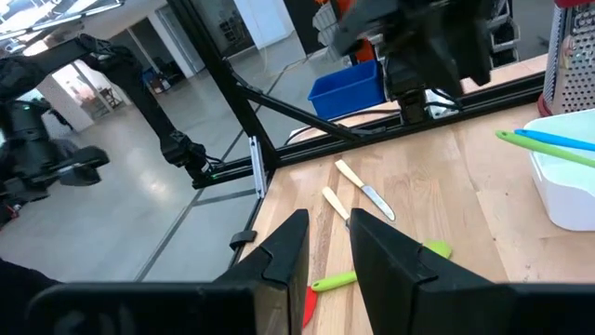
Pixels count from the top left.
The spot at [148, 264] is how far from the camera?
Answer: 2.26 m
Okay, the spot at [139, 221] versus the spot at [72, 85]: which one's closer to the camera?
Answer: The spot at [139, 221]
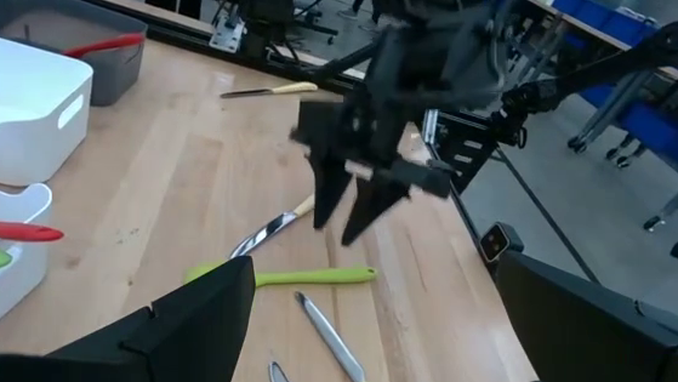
The spot at [653, 188] is how far from the camera?
Answer: 3.59 m
Okay, the spot at [645, 205] versus the spot at [543, 206]: which one's closer to the camera?
Answer: The spot at [543, 206]
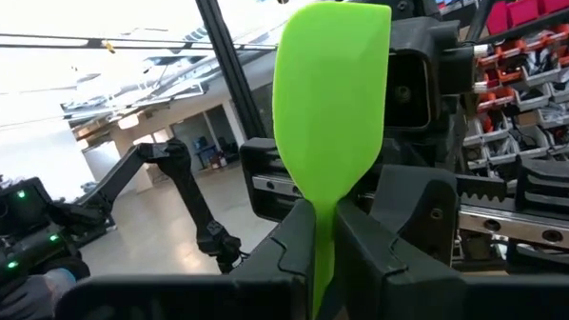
The spot at [196, 59] is how far from the camera?
Answer: 5.08 m
Okay, the spot at [174, 269] versus the spot at [375, 53]: which one's closer to the camera?
Answer: The spot at [375, 53]
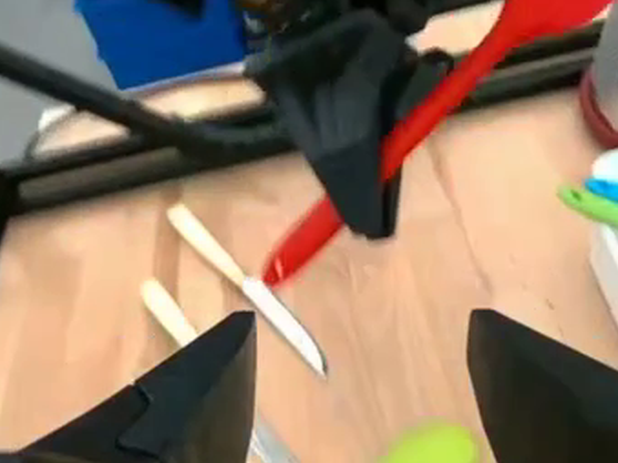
The spot at [529, 436] is how far from the camera?
Answer: 0.08 m
Okay, the spot at [50, 132] versus the spot at [394, 15]: which one's closer to the camera?
Answer: The spot at [394, 15]
